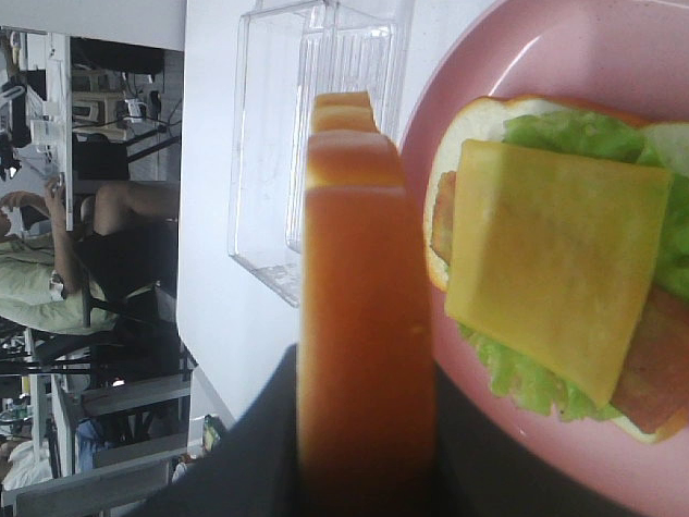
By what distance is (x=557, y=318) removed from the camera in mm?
209

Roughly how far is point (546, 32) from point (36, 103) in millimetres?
2211

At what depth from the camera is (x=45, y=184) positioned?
1.89 meters

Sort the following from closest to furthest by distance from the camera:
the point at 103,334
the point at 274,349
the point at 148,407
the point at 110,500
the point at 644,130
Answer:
the point at 644,130
the point at 274,349
the point at 110,500
the point at 103,334
the point at 148,407

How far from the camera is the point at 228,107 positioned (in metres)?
0.57

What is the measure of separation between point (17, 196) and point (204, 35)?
1.89m

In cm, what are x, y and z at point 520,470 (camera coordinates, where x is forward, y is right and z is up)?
(7.1, 2.3, -2.7)

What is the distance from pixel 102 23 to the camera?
0.65 m

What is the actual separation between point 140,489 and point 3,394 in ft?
5.44

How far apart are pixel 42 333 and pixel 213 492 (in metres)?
2.70

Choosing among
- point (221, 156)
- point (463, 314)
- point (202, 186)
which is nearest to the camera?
point (463, 314)

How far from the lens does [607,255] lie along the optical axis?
0.19 m

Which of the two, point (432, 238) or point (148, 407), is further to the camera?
point (148, 407)

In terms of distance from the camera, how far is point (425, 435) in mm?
75

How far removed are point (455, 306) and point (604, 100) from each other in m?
0.11

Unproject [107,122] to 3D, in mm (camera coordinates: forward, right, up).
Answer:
(3406, -1485, 853)

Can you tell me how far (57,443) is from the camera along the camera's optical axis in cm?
233.8

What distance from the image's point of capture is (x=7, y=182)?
2175mm

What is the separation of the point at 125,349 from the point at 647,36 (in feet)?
9.29

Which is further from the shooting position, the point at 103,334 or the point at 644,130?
the point at 103,334

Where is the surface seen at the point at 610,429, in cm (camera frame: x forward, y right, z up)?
(21.8, 10.4, -6.7)

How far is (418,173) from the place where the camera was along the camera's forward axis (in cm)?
28.4

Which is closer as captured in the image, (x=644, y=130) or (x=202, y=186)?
(x=644, y=130)
